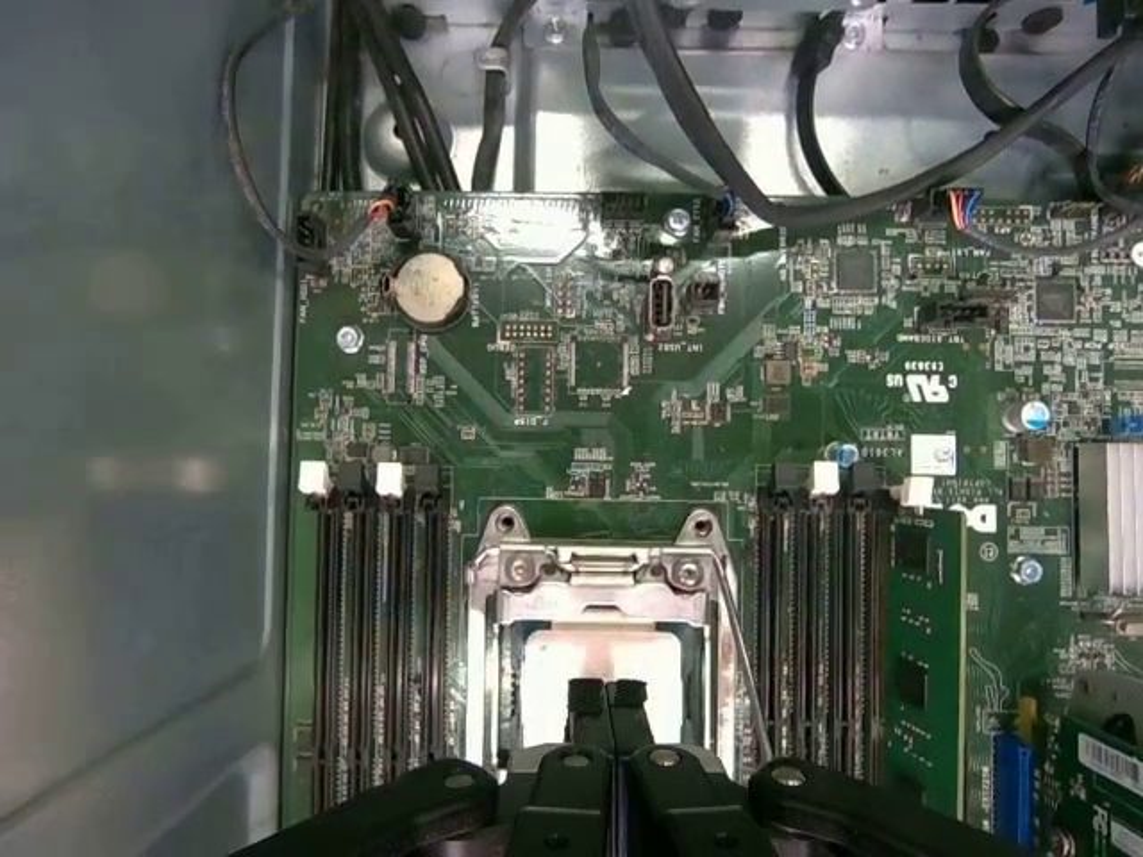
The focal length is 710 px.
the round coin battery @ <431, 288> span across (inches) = 0.9
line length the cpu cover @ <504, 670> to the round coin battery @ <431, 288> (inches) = 4.3
